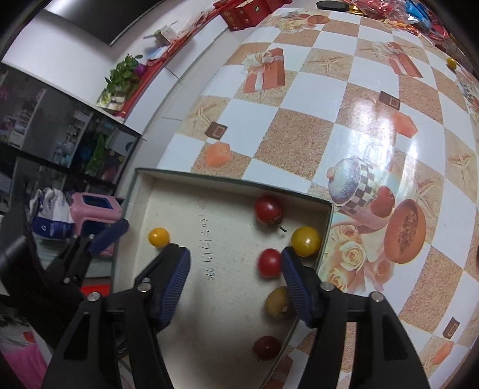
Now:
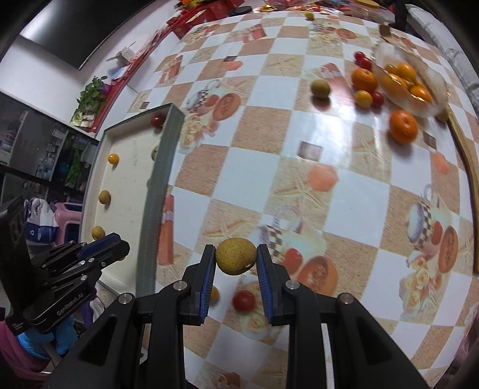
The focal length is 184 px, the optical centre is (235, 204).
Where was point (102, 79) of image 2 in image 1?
[136, 58]
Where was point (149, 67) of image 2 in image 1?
[192, 50]
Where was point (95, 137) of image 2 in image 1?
[124, 122]
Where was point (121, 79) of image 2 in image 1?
[159, 61]
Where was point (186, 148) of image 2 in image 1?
hidden
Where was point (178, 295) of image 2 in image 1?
on the gripper
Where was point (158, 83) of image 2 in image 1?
[241, 91]
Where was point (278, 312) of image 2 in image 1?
on the gripper
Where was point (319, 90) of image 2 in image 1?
out of view
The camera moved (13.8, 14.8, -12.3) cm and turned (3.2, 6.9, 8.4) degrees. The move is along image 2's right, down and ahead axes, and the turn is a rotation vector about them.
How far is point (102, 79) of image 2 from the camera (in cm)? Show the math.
In image 1: (136, 58)
Lens distortion: too large to triangulate
Depth ≈ 101.6 cm
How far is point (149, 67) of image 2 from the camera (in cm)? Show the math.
In image 1: (192, 50)
Lens distortion: too large to triangulate
Depth ≈ 125.0 cm
